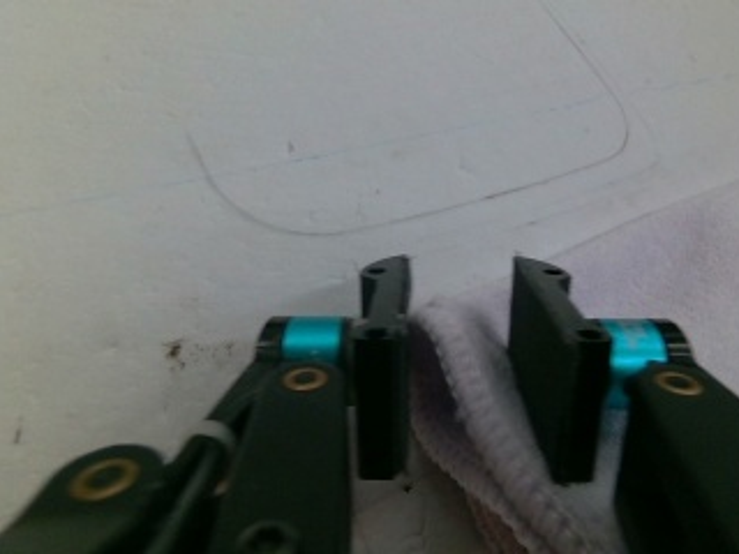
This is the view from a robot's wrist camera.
**Question:** The spot at pixel x=215, y=153 — depth? (Unit: cm) A rough figure will do. Tell me briefly.
**Answer:** Close to 13 centimetres.

**Question:** Distance from the spot at pixel x=421, y=331 to the spot at pixel x=215, y=153? (Unit: cm) A rough figure will do. Tell me briefly.
**Answer:** Roughly 7 centimetres.

**Question:** the spot at pixel x=241, y=171 further than 7 centimetres from cam
Return a boolean.
**Answer:** true

**Question:** What is the distance between the camera and the spot at pixel x=421, y=331? (Unit: cm) A rough figure will do. Tell me briefly.
**Answer:** 9 centimetres or so.

**Question:** Which object, the spot at pixel x=366, y=421 or the spot at pixel x=675, y=192, has more distance to the camera? Tell me briefly.
**Answer:** The spot at pixel x=675, y=192, I'd say.

**Question:** In this picture, how far from the camera is the spot at pixel x=12, y=215? (Unit: cm) A rough figure will do. Tell me briefly.
**Answer:** Roughly 11 centimetres from the viewpoint.

**Question:** What's the depth of the spot at pixel x=603, y=208 in this frame? (Unit: cm) A rough figure will do. Tell me briefly.
**Answer:** Approximately 15 centimetres.

